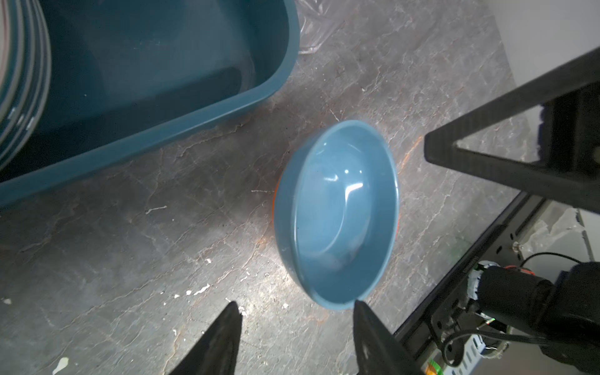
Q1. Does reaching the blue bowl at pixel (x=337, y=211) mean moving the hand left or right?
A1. Right

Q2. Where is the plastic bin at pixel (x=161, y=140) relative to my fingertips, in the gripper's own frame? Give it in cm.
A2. Left 7.0 centimetres, up 6.1 centimetres, forward 4.8 centimetres

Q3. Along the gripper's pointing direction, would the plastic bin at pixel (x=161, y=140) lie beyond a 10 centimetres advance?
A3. No

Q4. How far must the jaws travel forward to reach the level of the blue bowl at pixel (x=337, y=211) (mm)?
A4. Approximately 102 millimetres

